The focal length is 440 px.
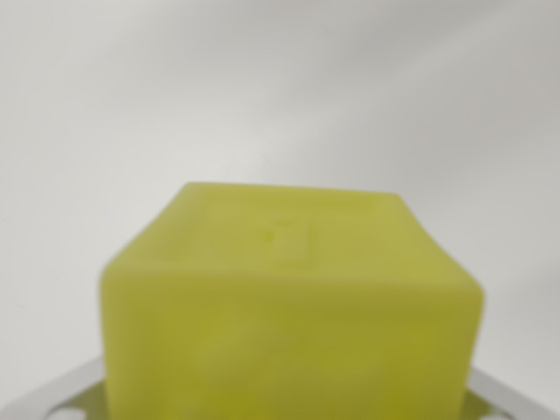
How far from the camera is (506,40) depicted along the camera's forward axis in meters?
0.334

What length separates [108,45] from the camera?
339 millimetres

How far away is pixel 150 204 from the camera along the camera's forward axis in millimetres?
371

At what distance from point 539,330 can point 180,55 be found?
0.375 meters

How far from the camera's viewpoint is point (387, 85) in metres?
0.344

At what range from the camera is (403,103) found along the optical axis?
34.7 centimetres

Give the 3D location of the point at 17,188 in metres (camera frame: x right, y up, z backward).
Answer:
(-0.223, 0.019, -0.369)

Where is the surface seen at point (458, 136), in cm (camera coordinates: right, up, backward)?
(13.6, 5.9, -35.2)

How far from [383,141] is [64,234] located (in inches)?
10.94

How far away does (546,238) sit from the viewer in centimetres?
36.7

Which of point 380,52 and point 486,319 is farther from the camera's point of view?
point 486,319

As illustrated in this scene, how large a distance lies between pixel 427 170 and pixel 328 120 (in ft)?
0.294

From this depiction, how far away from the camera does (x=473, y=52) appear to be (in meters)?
0.337

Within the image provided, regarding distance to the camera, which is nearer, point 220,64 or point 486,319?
point 220,64

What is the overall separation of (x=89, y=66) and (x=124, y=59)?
0.091ft

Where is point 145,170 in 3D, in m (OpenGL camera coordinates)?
(-0.115, 0.034, -0.364)

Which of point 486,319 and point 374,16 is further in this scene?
point 486,319

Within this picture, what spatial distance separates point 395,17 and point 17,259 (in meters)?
0.369

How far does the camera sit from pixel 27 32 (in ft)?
1.101

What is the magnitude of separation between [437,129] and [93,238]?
0.977 ft

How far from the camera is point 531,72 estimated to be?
0.338m
